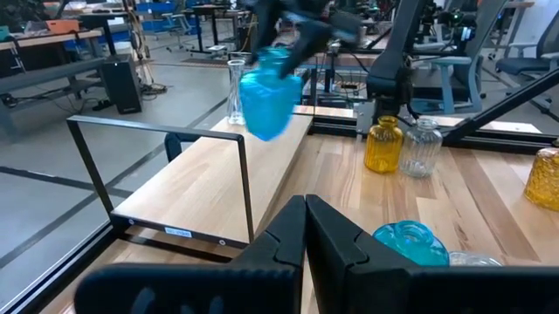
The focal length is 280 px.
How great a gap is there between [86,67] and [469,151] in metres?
3.811

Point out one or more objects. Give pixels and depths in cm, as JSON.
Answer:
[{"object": "shelf board", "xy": [210, 178], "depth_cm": 44.2}]

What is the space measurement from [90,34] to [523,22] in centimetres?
534.9

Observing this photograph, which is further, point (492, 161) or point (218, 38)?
point (218, 38)

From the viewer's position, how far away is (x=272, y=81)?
370mm

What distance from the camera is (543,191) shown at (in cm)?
42.9

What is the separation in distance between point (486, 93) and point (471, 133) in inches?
136.17

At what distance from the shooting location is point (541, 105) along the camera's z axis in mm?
2966

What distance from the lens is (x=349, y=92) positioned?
10.023 ft

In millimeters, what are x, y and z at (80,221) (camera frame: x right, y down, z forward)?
(-1209, 371, 1686)

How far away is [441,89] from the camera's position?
71.89 inches

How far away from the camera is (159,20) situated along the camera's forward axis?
534.0 centimetres

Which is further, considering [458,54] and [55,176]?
[55,176]

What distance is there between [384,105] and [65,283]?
59.9 cm

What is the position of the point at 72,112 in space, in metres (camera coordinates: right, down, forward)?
(-2.409, -0.540, 3.233)

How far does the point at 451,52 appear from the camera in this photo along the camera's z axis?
1582 mm

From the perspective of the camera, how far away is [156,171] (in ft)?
7.061
